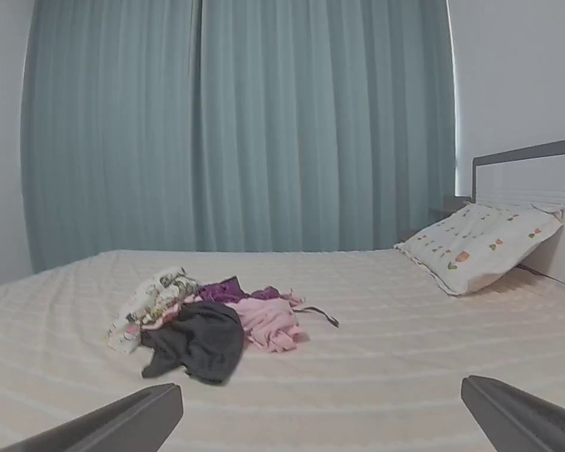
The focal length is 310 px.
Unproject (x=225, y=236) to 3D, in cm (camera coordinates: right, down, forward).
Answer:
(-36.0, 6.5, 194.0)

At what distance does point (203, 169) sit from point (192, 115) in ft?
1.17

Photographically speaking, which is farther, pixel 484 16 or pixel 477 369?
pixel 484 16

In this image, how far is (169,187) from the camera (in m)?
1.95

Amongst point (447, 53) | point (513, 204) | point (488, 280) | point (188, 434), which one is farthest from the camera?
point (447, 53)

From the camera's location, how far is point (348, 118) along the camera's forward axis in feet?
5.70

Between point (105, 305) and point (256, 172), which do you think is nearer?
point (105, 305)

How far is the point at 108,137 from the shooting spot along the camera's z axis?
2.02 metres

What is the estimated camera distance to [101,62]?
1.96 metres

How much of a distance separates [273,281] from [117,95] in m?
1.84

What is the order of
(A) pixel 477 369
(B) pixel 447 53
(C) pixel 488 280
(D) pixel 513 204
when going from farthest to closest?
(B) pixel 447 53
(D) pixel 513 204
(C) pixel 488 280
(A) pixel 477 369

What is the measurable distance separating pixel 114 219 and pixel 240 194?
97.9 centimetres

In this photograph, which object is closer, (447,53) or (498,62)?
(498,62)

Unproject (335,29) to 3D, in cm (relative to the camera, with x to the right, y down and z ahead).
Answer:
(30.5, -120.5, 167.8)

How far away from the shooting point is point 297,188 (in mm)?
1835

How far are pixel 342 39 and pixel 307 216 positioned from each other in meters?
1.11

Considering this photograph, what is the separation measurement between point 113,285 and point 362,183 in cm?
139.1

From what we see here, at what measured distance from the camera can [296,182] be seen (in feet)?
6.00

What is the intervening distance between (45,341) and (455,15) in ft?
7.53

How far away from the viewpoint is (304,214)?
184.9 cm

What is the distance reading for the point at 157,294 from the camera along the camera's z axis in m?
0.69

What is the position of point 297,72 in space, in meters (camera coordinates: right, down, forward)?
(0.081, -0.929, 1.750)

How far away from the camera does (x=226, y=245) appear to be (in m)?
1.95
